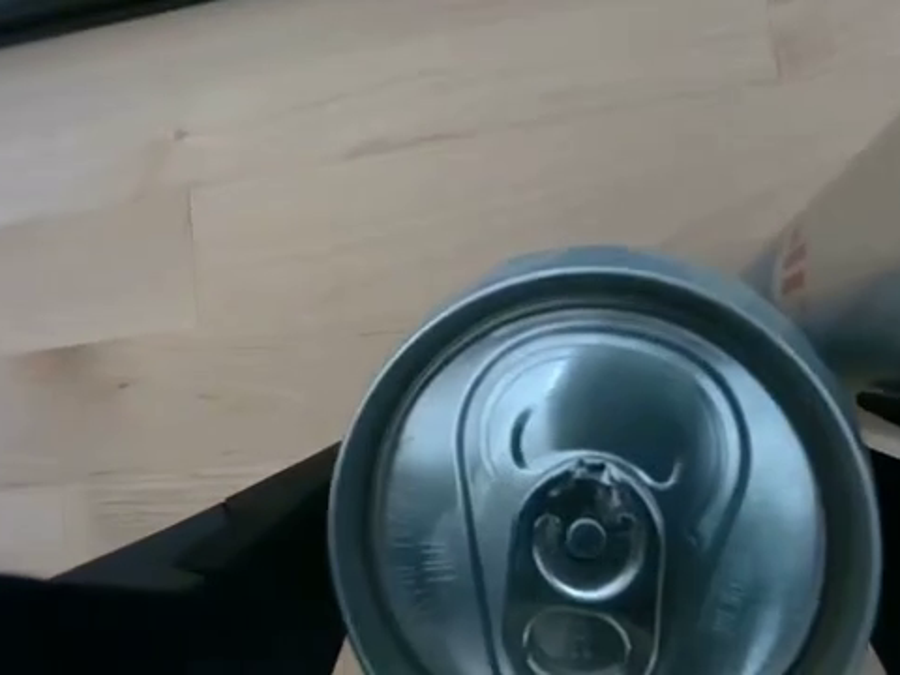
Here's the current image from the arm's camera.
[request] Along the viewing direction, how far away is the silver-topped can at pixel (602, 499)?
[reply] about 7.5 cm
